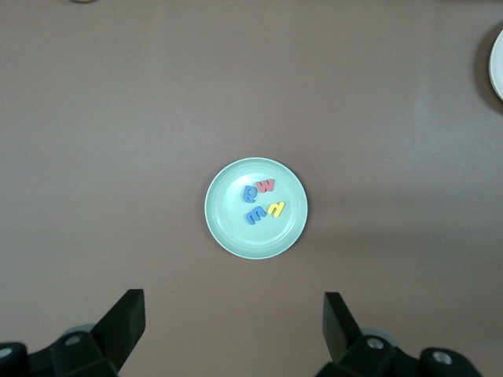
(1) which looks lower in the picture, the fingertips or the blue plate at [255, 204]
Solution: In the picture, the fingertips appear lower than the blue plate at [255, 204].
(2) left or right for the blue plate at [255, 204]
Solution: Going by the photo, right.
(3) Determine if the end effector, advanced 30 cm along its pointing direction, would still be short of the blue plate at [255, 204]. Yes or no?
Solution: yes
